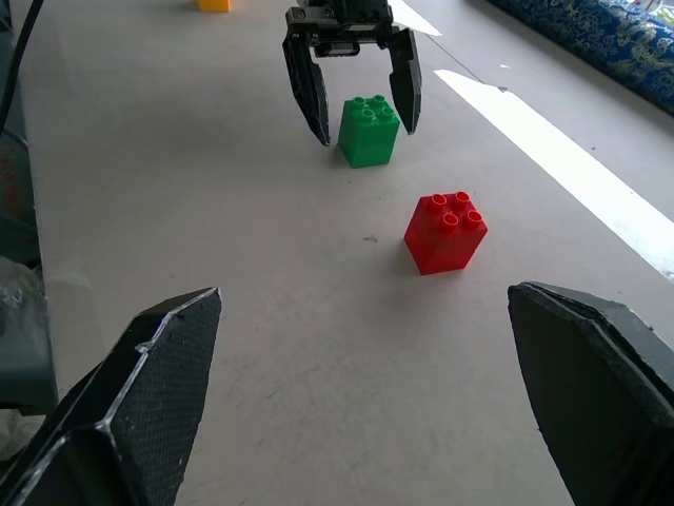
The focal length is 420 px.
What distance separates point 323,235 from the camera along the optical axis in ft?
0.788

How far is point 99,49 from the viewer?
33.2 centimetres

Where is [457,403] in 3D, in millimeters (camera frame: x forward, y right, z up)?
(187, 56, -68)

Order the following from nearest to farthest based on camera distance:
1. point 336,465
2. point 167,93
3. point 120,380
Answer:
point 120,380 < point 336,465 < point 167,93

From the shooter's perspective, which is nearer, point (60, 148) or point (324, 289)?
point (324, 289)

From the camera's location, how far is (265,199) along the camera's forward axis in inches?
9.91

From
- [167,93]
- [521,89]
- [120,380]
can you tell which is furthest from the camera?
[521,89]

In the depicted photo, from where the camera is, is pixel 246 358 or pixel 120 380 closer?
pixel 120 380

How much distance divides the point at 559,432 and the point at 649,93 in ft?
1.420

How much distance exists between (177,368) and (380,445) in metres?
0.124

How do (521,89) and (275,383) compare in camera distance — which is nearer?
(275,383)

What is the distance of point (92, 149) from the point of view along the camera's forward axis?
26.1 centimetres

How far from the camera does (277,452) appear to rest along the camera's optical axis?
16.6 cm

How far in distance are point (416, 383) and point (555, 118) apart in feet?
0.929

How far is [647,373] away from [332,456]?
0.134 meters

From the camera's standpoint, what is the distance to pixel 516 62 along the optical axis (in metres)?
0.410

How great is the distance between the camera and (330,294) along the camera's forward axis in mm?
215

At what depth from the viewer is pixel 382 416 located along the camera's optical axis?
0.590 feet

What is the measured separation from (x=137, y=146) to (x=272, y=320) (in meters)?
0.156

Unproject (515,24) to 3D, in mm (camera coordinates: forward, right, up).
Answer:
(468, 206, 261)

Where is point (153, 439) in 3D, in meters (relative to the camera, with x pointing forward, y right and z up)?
(0.065, -0.029, -0.029)

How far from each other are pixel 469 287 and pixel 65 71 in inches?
12.96

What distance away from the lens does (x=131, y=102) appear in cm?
29.5
